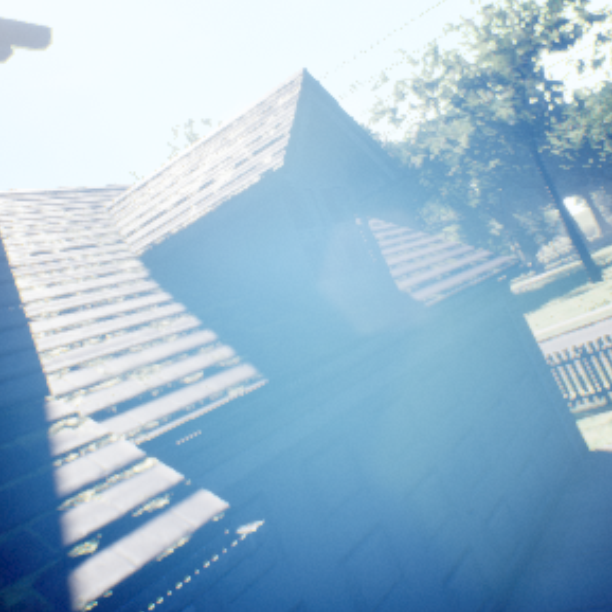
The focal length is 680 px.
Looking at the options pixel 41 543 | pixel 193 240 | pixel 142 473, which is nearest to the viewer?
pixel 41 543

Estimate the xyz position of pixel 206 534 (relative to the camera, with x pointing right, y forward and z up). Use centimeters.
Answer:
(-55, 395, -119)

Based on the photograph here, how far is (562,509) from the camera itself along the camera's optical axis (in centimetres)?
1081

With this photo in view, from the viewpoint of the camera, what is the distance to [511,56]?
38.5m

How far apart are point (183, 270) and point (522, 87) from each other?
37.3 meters

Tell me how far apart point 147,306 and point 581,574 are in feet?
19.4

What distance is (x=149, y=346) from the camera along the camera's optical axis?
6494mm

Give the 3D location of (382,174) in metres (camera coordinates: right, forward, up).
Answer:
(1.12, 9.89, 2.00)

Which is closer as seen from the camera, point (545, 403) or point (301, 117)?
point (301, 117)

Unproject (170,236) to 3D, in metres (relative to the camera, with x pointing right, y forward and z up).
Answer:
(-1.74, 8.62, 0.94)

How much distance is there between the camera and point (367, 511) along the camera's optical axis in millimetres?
7302

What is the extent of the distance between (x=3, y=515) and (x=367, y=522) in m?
4.29

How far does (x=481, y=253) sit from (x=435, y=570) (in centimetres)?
702

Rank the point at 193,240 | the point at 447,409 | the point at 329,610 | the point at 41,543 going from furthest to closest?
the point at 447,409, the point at 193,240, the point at 329,610, the point at 41,543

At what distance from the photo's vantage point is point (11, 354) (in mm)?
4700

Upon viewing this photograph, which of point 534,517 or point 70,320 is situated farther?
point 534,517

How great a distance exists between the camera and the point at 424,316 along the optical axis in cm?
878

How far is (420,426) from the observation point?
872 cm

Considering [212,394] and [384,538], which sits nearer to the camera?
[212,394]

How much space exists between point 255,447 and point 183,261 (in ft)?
12.1

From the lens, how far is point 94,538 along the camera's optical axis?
12.0 ft

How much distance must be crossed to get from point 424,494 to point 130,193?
6.34 metres

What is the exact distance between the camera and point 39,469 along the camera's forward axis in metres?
4.07
